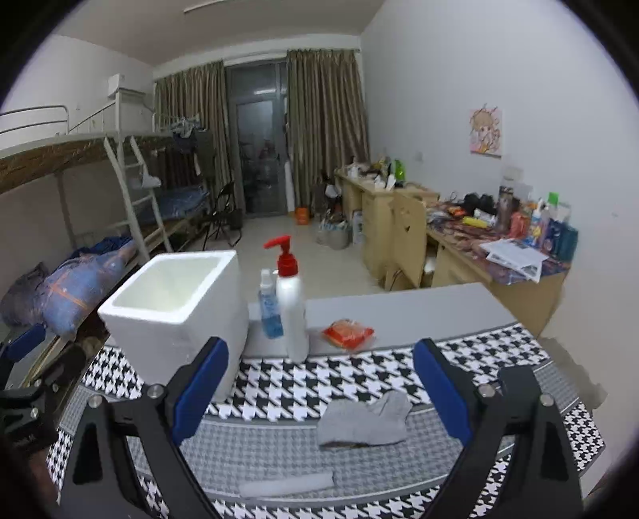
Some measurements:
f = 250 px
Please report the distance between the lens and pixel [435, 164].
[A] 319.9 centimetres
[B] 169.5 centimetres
B
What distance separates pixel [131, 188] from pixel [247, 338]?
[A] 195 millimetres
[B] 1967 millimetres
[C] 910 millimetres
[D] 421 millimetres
B
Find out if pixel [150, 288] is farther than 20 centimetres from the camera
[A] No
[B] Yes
B
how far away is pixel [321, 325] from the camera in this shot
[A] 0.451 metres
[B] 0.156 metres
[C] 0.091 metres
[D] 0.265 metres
A
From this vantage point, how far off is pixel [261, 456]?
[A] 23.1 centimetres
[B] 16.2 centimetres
A
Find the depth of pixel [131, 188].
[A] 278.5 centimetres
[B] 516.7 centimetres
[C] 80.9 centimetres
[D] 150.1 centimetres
D
